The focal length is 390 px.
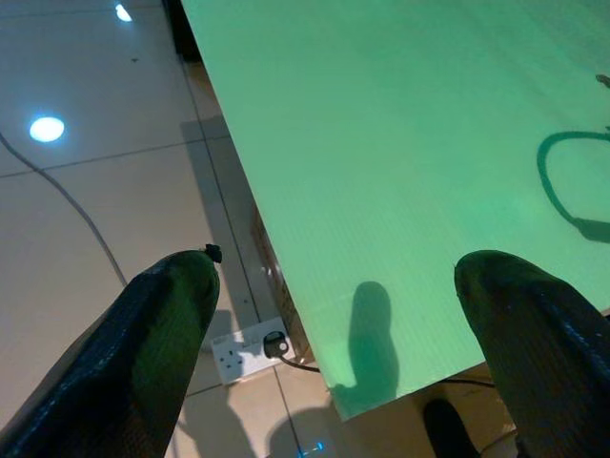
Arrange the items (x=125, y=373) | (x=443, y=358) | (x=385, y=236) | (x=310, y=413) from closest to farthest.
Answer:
(x=125, y=373) < (x=443, y=358) < (x=385, y=236) < (x=310, y=413)

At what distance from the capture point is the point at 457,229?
204 mm

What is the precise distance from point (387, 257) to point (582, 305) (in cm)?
12.1

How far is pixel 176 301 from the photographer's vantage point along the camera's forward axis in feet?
0.254

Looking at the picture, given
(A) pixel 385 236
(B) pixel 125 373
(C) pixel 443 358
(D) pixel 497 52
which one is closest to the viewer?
(B) pixel 125 373

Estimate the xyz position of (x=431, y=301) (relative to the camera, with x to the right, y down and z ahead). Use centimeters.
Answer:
(5.7, 3.3, 17.8)

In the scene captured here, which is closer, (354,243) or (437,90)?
(354,243)

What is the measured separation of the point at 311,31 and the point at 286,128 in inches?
3.89

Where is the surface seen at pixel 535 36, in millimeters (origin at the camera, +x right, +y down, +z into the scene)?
(189, -162, 318)

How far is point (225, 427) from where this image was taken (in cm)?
66.5

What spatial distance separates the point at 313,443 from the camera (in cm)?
68.2

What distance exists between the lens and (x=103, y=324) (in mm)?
66

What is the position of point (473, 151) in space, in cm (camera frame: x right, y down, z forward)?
(10.1, -4.9, 23.6)

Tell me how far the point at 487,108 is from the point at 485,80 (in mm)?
30

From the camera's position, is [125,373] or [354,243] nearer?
[125,373]

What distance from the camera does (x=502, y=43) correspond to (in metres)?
0.305

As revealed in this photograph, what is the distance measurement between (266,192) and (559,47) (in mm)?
289

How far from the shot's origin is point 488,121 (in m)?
0.253

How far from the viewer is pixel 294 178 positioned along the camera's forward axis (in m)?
0.207

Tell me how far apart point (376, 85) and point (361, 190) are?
89 millimetres

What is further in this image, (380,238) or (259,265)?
(259,265)

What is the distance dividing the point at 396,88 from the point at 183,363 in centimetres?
23.1

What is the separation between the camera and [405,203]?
8.18 inches
